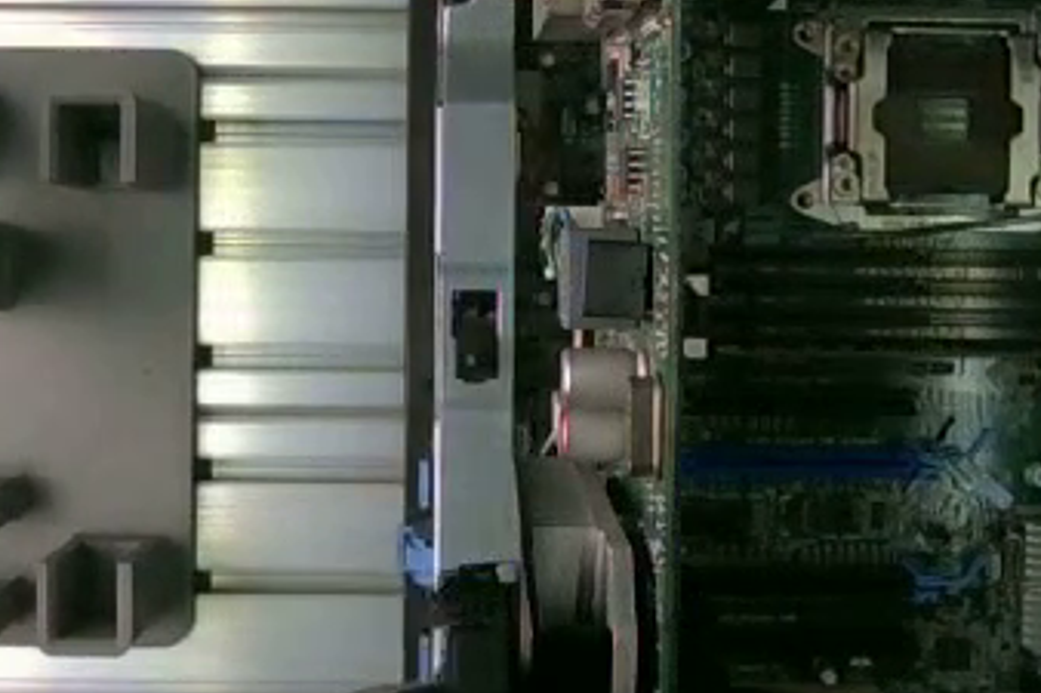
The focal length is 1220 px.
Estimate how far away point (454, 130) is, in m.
0.259
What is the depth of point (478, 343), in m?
0.259
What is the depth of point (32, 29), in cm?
42.6
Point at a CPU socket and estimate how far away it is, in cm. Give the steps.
Position in the image: (943, 103)
Opposite edges: (940, 224), (944, 9)
Span in the image = √((944 − 940)² + (224 − 9)²) = 215 px
Actual span ≈ 7.3 cm
Depth = focal length × actual span / span in the image = 1220 × 7.3 / 215 = 41.4 cm
